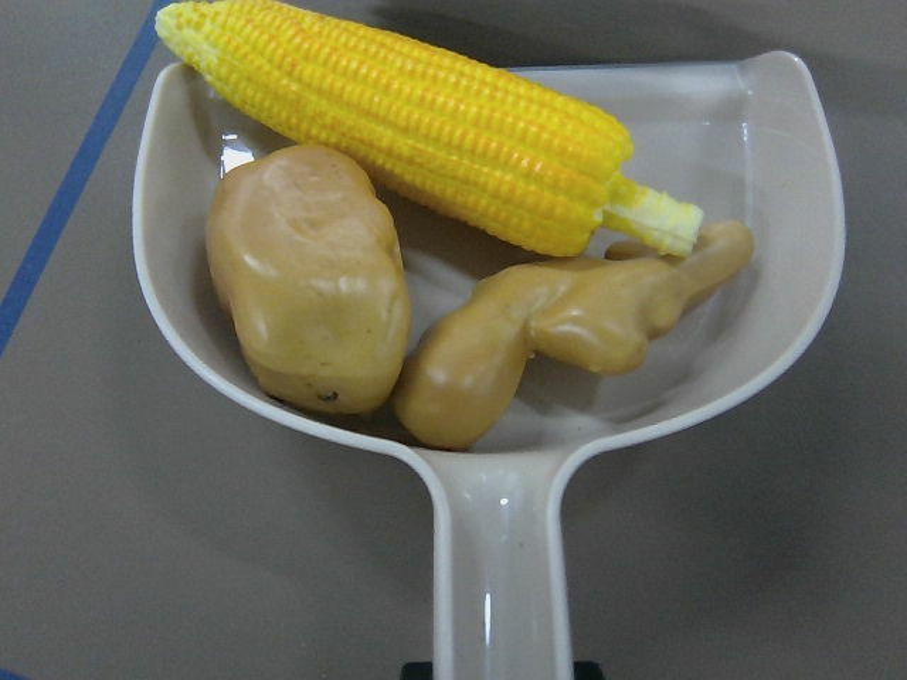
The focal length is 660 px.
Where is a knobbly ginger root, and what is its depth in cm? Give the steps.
Location: (587, 312)
Edge pixels: (392, 402), (750, 234)
Span in the image = sqrt((750 - 392)**2 + (402 - 234)**2) = 395 px
Actual span ~ 13.3 cm
Depth = focal length * actual span / span in the image = 660 * 13.3 / 395 = 22.2 cm
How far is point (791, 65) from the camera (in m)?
0.242
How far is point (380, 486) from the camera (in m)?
0.238
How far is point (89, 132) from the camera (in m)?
0.280
